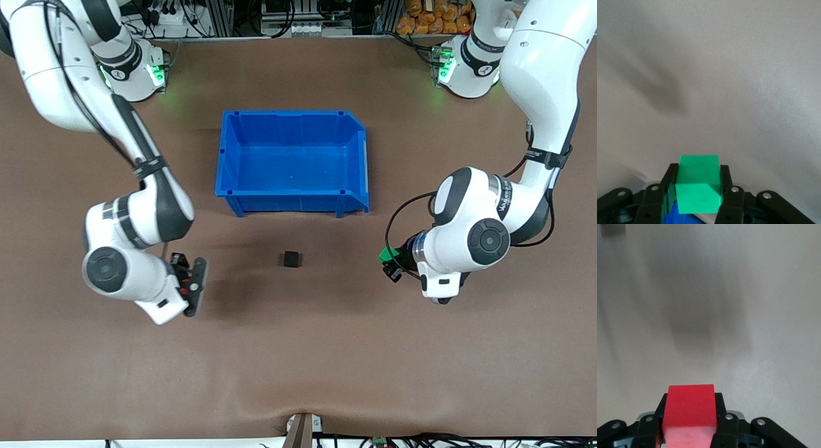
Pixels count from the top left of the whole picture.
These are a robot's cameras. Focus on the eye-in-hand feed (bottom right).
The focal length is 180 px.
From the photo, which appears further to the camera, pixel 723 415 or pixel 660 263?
pixel 660 263

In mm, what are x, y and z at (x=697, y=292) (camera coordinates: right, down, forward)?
(-16, -57, 238)

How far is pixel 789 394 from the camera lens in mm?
242

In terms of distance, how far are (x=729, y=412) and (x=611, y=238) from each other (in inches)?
10.35

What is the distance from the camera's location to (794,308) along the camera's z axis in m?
0.228

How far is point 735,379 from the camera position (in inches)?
9.72

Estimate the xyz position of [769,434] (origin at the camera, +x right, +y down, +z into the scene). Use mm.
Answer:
(33, 53, 97)

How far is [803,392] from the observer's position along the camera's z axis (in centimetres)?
24.0

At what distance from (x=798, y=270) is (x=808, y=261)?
0.60 inches

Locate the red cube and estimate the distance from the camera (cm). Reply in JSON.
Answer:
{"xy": [690, 405], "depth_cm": 12.4}

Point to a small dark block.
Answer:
(612, 229)

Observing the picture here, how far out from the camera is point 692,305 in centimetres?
24.1

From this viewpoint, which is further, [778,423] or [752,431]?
[778,423]

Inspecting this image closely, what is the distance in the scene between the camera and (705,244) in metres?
0.229

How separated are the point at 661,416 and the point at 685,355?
0.433ft

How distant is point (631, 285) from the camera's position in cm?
24.5

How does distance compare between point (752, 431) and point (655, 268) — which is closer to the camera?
point (752, 431)

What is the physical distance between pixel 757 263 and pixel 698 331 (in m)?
0.114

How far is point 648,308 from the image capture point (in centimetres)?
24.7
